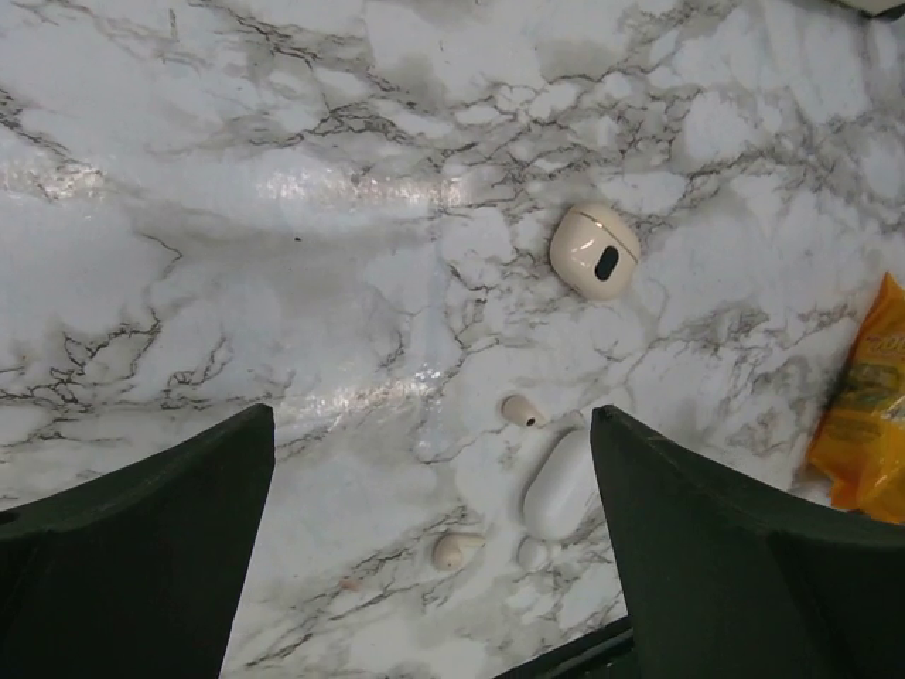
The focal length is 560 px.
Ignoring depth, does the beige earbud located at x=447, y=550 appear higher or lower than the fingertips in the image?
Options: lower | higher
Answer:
lower
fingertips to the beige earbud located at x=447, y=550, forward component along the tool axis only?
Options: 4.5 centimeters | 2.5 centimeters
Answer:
2.5 centimeters
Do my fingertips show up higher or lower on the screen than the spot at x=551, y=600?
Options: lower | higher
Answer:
higher
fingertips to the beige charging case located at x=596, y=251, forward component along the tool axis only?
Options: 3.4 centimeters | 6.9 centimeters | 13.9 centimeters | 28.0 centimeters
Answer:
13.9 centimeters
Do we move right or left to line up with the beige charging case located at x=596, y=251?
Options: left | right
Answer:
right
